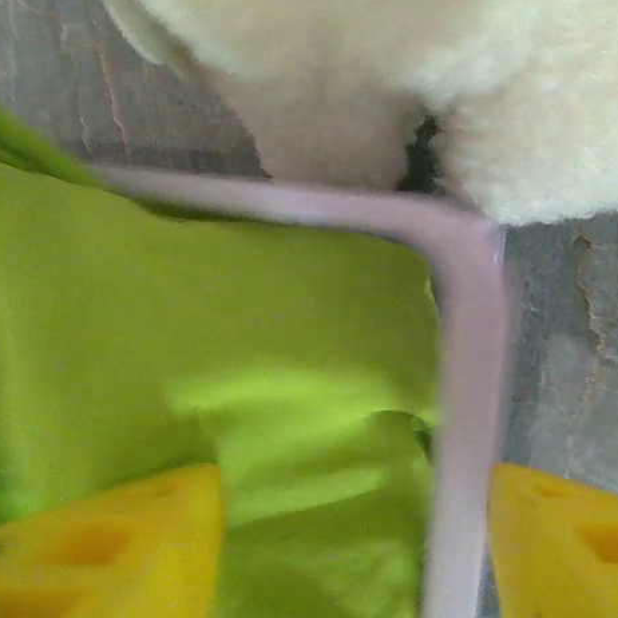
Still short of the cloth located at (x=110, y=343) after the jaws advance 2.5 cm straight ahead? Nope
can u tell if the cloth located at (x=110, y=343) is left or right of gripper Left
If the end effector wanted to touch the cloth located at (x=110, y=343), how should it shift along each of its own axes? 4.4 cm to the left, 2.3 cm up, 1.2 cm forward
